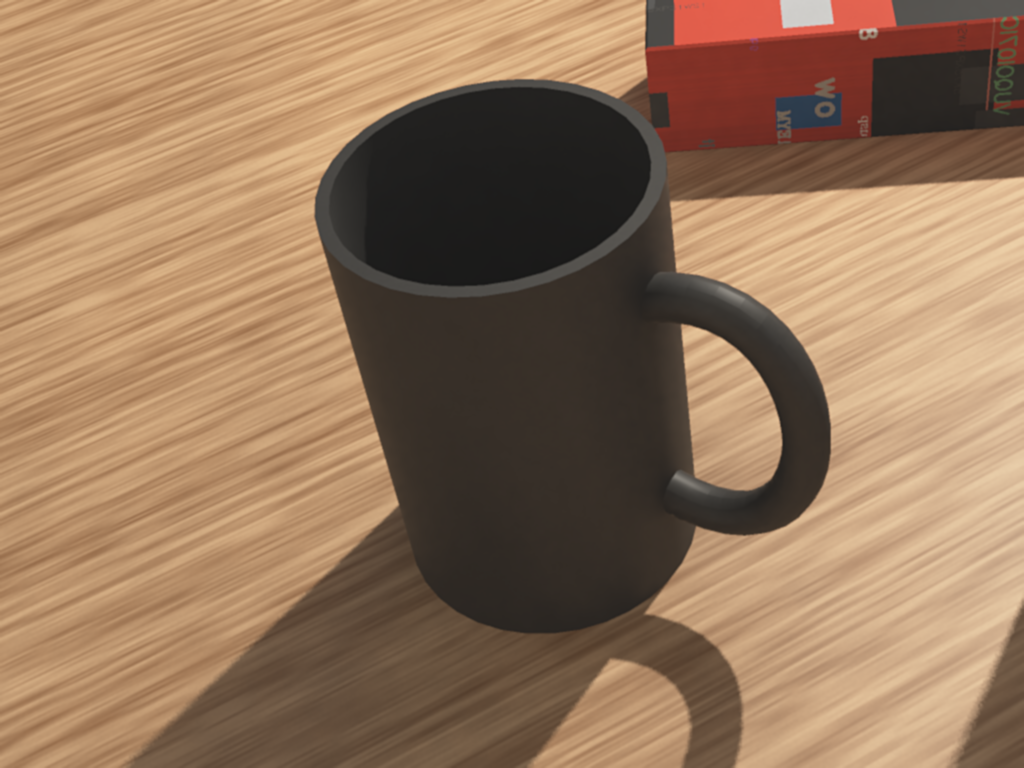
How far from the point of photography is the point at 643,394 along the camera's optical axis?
1.018ft

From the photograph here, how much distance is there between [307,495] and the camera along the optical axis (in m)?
0.390

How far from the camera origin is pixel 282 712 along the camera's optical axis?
0.343 metres

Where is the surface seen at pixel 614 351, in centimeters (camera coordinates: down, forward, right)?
(-0.6, 29.6, 2.0)

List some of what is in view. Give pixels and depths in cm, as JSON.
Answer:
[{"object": "mug", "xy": [548, 365], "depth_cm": 29.1}]

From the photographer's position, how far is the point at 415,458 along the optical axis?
1.048 feet

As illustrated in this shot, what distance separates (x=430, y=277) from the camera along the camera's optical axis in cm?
35.2

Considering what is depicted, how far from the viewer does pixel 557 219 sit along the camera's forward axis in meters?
0.348

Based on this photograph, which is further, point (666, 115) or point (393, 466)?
point (666, 115)

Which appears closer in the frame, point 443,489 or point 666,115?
point 443,489

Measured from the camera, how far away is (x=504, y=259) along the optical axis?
1.174 ft

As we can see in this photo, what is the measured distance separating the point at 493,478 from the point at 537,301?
4.8 cm

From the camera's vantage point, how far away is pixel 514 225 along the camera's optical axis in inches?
13.83

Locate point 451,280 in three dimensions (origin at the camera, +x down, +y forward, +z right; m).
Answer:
(-0.024, 0.357, -0.014)

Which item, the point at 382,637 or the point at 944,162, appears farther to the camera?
the point at 944,162

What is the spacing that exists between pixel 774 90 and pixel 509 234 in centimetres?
13.8

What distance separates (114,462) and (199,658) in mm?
75
